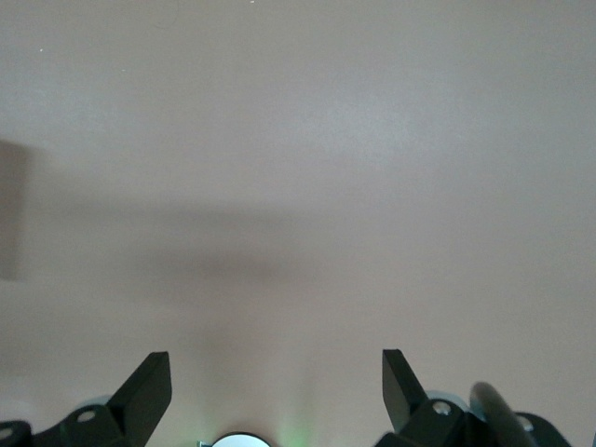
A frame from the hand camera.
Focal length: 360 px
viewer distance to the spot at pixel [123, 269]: 66.1 cm
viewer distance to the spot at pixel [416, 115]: 59.7 cm
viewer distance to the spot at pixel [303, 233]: 63.8 cm
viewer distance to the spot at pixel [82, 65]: 59.9 cm
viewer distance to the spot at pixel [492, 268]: 63.9 cm
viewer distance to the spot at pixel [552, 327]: 65.5 cm
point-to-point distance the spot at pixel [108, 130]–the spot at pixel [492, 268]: 71.5 cm
